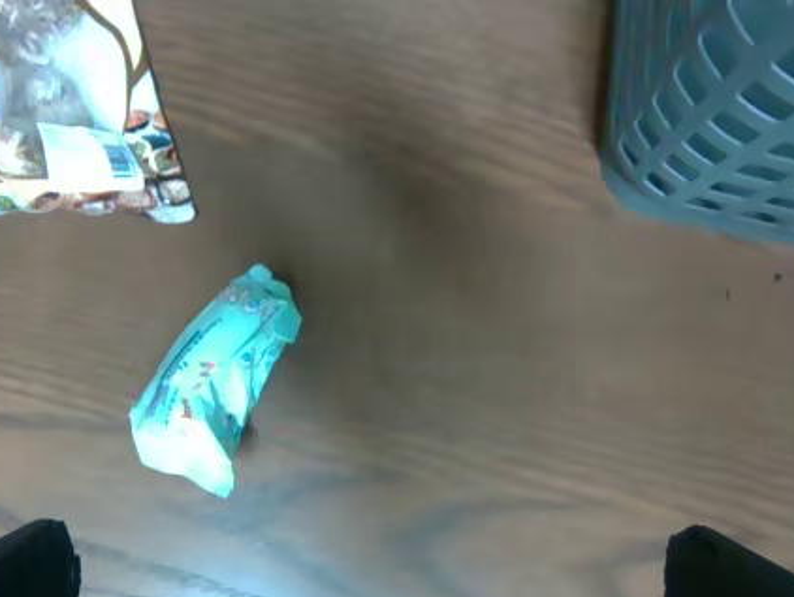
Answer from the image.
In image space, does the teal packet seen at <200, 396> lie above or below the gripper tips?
Above
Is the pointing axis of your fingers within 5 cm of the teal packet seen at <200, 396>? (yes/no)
No
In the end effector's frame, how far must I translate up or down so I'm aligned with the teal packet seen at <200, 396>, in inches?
Down: 3.2 in
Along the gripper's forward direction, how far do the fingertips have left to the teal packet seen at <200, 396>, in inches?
7.1 in
